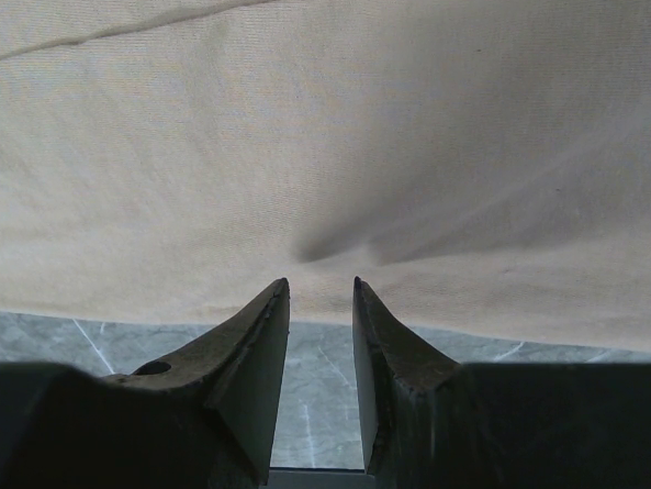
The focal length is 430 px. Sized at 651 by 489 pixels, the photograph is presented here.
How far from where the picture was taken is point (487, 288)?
6.28 inches

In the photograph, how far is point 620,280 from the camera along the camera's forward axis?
0.144 meters

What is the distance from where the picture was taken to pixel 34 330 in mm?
258

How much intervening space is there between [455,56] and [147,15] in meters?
0.084

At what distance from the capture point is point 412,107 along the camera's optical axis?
0.391 ft

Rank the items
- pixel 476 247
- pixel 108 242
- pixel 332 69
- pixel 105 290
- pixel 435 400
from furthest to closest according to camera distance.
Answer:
pixel 105 290 → pixel 108 242 → pixel 476 247 → pixel 332 69 → pixel 435 400

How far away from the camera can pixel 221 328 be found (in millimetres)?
101

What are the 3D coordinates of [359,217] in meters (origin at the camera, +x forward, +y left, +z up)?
(0.150, -0.012, 0.010)

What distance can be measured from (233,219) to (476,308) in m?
0.100

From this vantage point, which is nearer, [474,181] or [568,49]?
[568,49]

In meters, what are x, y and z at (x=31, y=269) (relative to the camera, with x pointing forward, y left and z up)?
(0.215, 0.145, -0.012)

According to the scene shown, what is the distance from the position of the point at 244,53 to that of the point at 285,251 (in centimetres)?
7.5

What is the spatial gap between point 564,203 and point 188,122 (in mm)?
120

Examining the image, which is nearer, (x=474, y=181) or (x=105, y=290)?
(x=474, y=181)

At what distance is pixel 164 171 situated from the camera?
15.4 cm

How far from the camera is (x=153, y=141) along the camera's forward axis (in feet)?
0.479

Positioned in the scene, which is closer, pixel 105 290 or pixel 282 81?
pixel 282 81

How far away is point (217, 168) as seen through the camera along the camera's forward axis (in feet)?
0.485

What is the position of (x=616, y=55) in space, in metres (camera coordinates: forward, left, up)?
(0.100, -0.070, 0.045)

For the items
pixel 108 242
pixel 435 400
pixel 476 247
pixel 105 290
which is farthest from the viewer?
pixel 105 290

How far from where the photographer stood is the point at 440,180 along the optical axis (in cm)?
13.3

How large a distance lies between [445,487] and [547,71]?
104 millimetres

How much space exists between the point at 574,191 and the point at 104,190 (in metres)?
0.164
